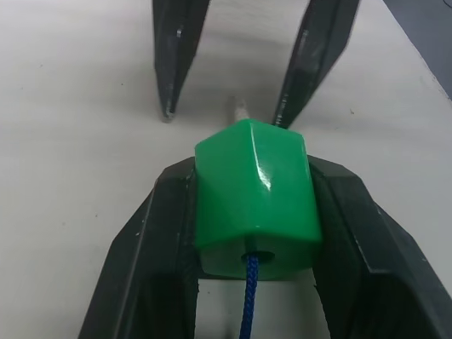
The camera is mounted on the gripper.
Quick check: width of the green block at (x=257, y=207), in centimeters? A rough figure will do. A grasp on the green block at (x=257, y=207) requires a jaw opening of about 3 centimeters.
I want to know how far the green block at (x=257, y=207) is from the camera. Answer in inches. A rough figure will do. The green block at (x=257, y=207) sits 3 inches from the camera.
